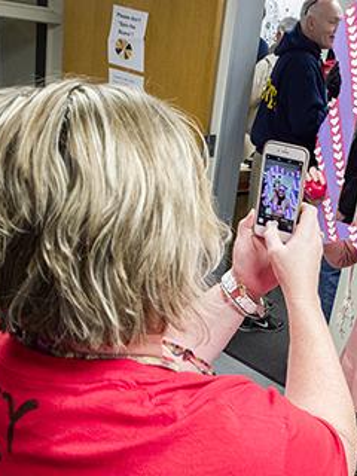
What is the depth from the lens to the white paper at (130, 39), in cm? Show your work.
Opposite edges: (129, 7), (125, 68)
True span parallel to the image plane ~ 25.0 cm
Apparent span = sqrt((129 - 125)**2 + (68 - 7)**2) = 61 px
Focal length ~ 570 px
Distance = focal length * true span / apparent span = 570 * 25.0 / 61 = 233.6 cm
